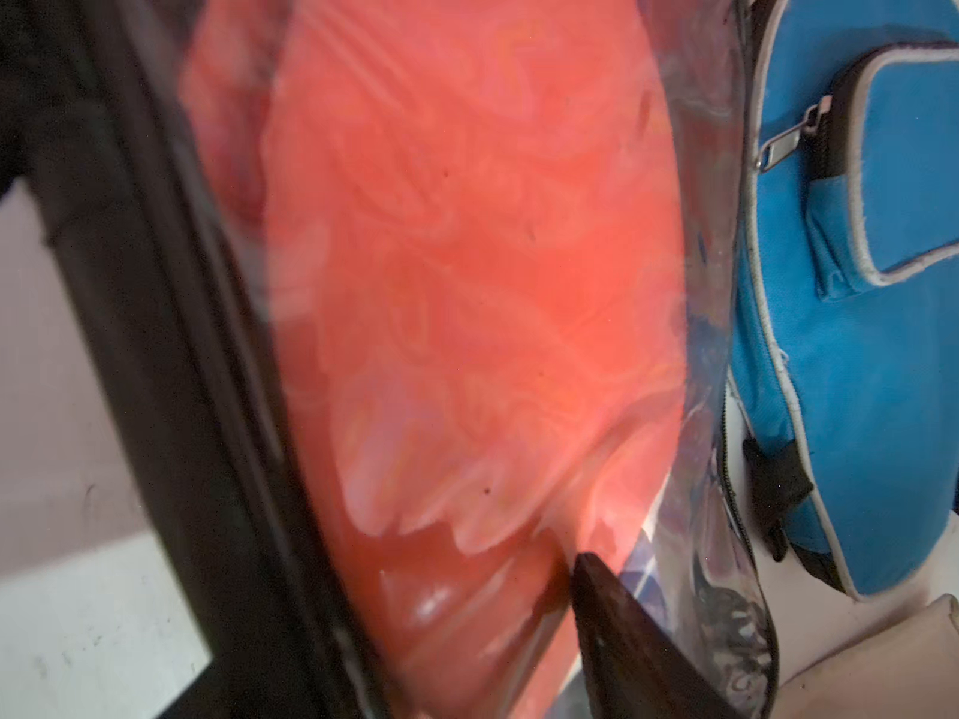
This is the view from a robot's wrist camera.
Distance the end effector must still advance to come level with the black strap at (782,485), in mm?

About 86 millimetres, forward only.

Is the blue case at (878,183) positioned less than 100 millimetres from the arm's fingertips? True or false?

false

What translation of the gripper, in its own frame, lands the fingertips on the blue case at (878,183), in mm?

The TCP reaches the blue case at (878,183) after a tool-frame translation of 176 millimetres to the right, 72 millimetres up and 111 millimetres forward.

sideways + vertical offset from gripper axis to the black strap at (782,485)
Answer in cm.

Shift 16.7 centimetres to the right and 5.5 centimetres down.

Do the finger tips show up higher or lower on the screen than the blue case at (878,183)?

The finger tips are lower in the frame.

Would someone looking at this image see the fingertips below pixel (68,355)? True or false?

True.

